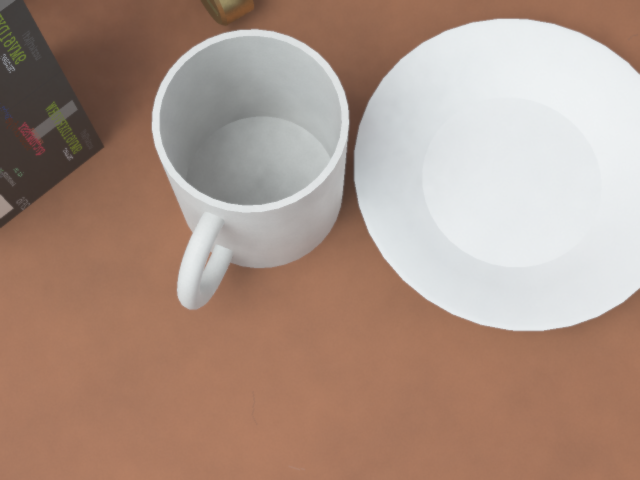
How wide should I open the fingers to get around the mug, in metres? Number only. 0.075
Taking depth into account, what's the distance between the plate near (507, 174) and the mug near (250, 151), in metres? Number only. 0.133
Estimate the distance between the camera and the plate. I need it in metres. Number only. 0.513
